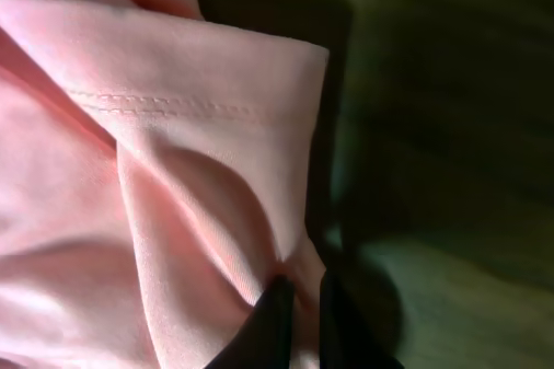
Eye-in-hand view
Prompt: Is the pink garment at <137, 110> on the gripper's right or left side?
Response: left

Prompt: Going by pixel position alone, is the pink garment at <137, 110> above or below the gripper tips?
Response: above

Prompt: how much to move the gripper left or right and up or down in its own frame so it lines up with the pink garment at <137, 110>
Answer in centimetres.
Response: left: 4.4, up: 4.7

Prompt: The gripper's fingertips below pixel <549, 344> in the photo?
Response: no

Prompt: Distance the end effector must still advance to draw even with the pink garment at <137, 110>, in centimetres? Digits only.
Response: 1.9

